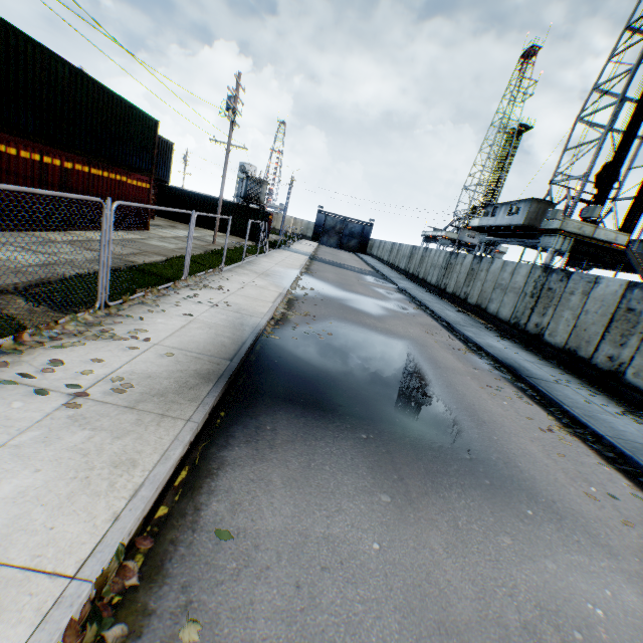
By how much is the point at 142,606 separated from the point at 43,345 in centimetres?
398

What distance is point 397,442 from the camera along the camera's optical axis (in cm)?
497

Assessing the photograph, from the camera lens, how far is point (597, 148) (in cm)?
2238

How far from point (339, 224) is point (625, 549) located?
62.4 meters

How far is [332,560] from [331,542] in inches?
6.9

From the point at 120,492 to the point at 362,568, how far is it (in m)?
2.27

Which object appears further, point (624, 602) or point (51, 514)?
point (624, 602)

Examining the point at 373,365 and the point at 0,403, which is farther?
the point at 373,365

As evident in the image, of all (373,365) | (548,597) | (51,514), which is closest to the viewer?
(51,514)

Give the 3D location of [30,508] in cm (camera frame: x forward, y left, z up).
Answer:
(252, 228, -147)

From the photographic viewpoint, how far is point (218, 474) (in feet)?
11.6

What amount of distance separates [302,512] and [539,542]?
2.83 meters

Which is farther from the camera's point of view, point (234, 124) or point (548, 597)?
point (234, 124)

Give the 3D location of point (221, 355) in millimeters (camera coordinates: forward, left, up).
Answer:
(5898, 1834, -617)

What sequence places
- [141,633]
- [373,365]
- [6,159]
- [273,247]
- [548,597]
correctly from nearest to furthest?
1. [141,633]
2. [548,597]
3. [373,365]
4. [6,159]
5. [273,247]

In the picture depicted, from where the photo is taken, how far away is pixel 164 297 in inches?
323

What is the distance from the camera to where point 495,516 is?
13.0 ft

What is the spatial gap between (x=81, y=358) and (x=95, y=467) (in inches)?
91.6

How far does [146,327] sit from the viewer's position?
6.26 meters

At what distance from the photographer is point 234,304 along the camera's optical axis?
30.0 feet

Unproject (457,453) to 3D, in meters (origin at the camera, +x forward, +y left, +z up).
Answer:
(5.09, -2.16, -2.09)

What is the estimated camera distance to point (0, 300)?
6.19 meters

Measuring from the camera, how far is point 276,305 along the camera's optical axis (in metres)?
10.3
